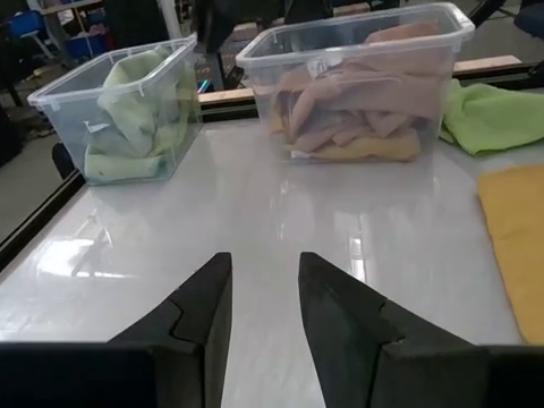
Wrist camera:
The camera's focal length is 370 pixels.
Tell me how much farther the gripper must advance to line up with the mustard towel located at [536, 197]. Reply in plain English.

8.4 inches more.

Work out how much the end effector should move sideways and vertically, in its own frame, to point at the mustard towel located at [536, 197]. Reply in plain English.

Move the gripper 10.1 inches right and 1.8 inches down.

